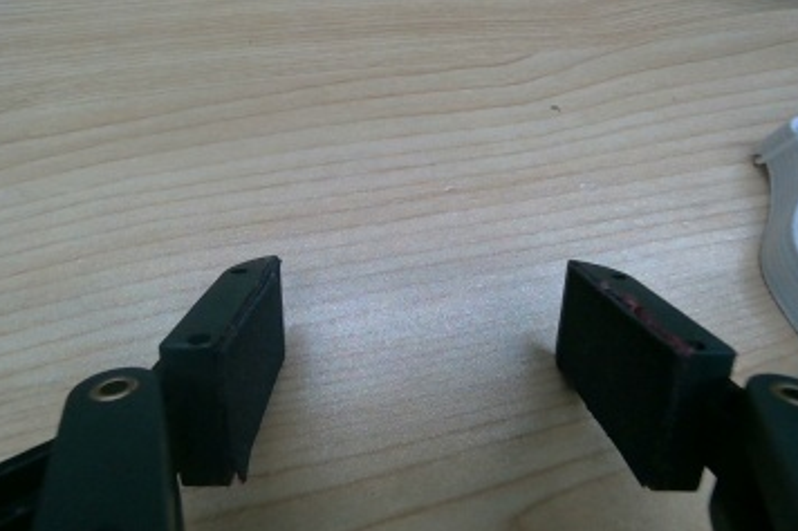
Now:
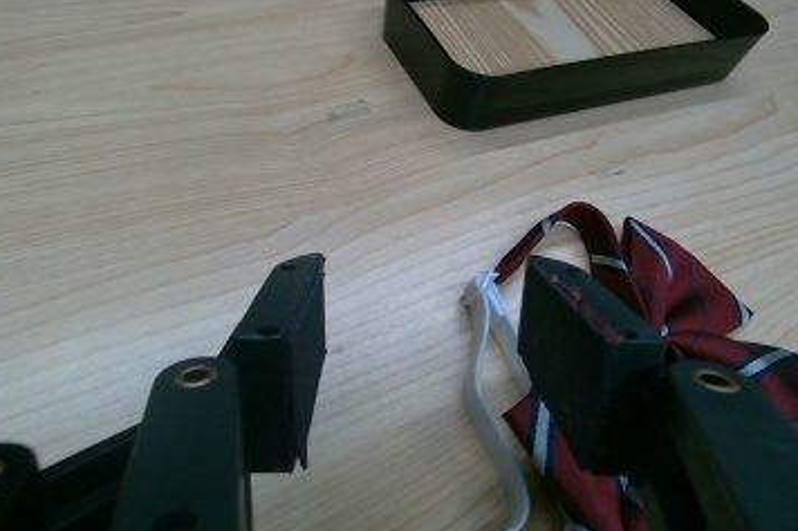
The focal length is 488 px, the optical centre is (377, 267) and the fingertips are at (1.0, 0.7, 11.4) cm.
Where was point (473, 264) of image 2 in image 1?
[765, 123]
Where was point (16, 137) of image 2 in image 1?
out of view
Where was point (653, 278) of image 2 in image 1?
out of view
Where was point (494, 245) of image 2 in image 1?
[794, 107]
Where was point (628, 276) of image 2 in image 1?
out of view
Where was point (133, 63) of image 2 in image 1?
out of view
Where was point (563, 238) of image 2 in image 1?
out of view
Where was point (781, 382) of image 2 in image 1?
out of view
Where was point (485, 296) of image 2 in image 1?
out of view
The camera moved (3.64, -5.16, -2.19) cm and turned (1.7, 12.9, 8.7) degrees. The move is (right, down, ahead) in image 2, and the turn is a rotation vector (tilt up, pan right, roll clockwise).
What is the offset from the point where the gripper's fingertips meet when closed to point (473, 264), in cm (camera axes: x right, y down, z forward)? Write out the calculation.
Match in image 1: (765, 123)
Lens distortion: small
With the camera's turn undone = (765, 123) rotated by (-1.7, -12.9, -8.7) degrees = (588, 114)
Parallax in y = 114 − 264 = -150 px
Pixels from centre = 114 − 267 = -153 px
Depth = (focal length × move down − pixels from centre × move ahead) ÷ parallax = (488 × (-5.16) − (-153) × (-2.19)) ÷ (-150) = (-2518.08 − 335.07) ÷ (-150) = -2853.15 ÷ (-150) = 19.0 cm
Right of the camera = (x − centre x) × depth ÷ focal length = (473 − 377) × 19.0 ÷ 488 = 3.7 cm
Down from the camera = (y − centre y) × depth ÷ focal length = (264 − 267) × 19.0 ÷ 488 = -0.1 cm
Offset = (right, down, depth) − fingertips = (3.7, -0.1, 19.0) − (1.0, 0.7, 11.4) = (2.7, -0.8, 7.6) cm
Between the fingers? no
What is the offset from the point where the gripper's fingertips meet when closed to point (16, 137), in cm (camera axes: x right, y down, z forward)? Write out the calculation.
Match in image 1: out of view, so can't triangulate
Estimated depth ≈ 19.5 cm
Right of the camera ≈ -14.6 cm
Down from the camera ≈ -5.2 cm
Offset = (right, down, depth) − fingertips = (-14.6, -5.2, 19.5) − (1.0, 0.7, 11.4) = (-15.6, -5.9, 8.1) cm
Between the fingers? no
